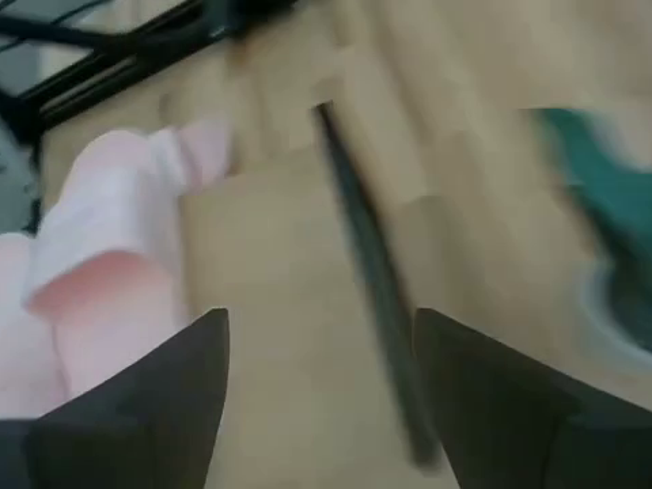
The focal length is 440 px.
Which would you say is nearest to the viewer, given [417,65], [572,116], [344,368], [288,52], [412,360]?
[572,116]

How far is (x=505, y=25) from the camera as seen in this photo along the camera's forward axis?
0.463 meters

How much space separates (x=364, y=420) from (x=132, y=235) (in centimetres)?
16.7

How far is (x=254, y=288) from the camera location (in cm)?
28.0

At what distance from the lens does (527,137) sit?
0.419 metres

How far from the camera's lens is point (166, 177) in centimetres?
31.5

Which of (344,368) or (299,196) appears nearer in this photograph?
(344,368)

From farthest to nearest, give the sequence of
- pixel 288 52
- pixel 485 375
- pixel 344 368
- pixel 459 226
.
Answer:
pixel 288 52, pixel 459 226, pixel 344 368, pixel 485 375

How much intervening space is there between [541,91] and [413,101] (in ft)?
0.380

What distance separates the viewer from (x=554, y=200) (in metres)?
0.395

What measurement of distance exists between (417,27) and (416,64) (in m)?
0.049

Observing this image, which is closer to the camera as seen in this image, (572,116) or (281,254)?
(572,116)

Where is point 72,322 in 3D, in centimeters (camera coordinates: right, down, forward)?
(-16.5, 5.1, 27.2)

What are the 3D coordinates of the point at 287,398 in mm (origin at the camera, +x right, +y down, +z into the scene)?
(-23, 89, 253)

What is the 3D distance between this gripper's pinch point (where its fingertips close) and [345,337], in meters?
0.149

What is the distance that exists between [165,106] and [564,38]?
0.454 m

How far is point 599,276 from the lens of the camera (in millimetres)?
301

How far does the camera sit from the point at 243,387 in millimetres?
262

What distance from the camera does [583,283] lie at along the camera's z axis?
31.3cm

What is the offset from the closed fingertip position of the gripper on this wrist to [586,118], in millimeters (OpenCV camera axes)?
(101, -69, 73)

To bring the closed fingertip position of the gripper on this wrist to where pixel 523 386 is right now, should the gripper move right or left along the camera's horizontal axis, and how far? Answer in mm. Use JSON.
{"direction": "right", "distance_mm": 30}

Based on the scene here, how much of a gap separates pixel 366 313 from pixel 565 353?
0.196 m

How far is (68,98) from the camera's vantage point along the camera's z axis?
604mm

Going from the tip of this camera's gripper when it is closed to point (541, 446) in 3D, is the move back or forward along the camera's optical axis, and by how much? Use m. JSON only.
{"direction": "back", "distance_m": 0.044}

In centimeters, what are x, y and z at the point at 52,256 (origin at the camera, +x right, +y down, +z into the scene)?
(-16.9, 0.7, 25.7)

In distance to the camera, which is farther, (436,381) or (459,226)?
(459,226)

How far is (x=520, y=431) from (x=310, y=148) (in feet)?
0.830
